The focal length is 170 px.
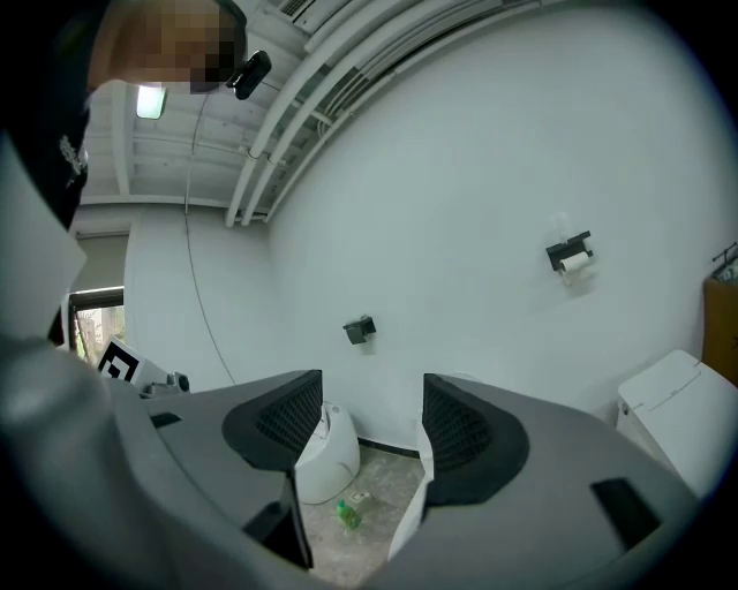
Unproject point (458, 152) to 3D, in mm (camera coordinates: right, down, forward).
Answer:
(410, -649, 638)

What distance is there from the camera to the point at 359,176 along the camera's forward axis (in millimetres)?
1007

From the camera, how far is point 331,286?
49.73 inches

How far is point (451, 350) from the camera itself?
77.4 centimetres

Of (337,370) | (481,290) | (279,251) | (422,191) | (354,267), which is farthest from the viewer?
(279,251)

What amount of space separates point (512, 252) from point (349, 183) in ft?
3.369

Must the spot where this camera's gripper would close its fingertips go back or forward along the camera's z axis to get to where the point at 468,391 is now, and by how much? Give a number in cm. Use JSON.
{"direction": "back", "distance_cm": 4.3}

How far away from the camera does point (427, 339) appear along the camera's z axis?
2.789 ft

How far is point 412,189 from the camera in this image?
810 millimetres

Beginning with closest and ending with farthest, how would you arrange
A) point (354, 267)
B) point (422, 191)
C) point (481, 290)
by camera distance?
point (481, 290)
point (422, 191)
point (354, 267)

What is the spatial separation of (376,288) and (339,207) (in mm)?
631

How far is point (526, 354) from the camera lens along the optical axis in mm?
564

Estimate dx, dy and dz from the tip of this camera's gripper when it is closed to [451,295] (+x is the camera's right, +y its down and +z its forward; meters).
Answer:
(0.377, -0.033, 0.651)

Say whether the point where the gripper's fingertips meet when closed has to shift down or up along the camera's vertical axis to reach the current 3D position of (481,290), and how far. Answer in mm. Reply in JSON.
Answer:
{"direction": "up", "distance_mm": 54}

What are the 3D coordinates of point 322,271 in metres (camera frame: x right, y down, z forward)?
(-0.374, -0.153, 1.314)

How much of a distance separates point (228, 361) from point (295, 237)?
1.305 meters

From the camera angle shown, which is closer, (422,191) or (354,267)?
(422,191)

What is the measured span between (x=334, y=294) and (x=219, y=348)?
1.209 metres

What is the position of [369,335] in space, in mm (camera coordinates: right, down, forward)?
(-7, 284, 1084)

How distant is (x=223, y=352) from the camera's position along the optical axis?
4.108ft

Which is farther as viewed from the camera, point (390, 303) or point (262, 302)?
point (262, 302)

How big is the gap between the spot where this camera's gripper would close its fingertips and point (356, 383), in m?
1.265

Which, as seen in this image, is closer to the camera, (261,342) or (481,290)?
(481,290)

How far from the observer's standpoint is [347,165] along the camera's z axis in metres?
1.056

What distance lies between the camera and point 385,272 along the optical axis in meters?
0.964

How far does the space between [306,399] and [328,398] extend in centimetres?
172.9

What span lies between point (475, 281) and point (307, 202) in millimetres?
1424
